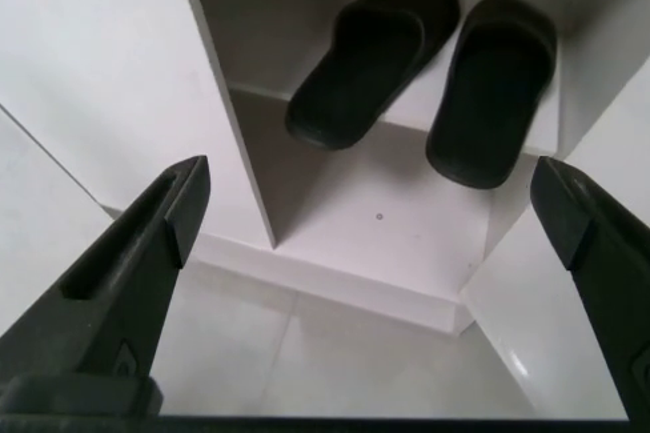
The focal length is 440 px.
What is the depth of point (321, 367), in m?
0.653
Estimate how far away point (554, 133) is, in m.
0.365
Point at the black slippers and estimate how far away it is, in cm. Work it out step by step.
Pixel: (493, 87)
Opposite edges: (447, 77), (537, 110)
Apparent span = sqrt((537 - 447)^2 + (110 - 77)^2) = 96 px
Physical span: about 8.4 cm
Distance = focal length * physical span / apparent span = 440 * 8.4 / 96 = 38.5 cm
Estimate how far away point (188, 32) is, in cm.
27.9
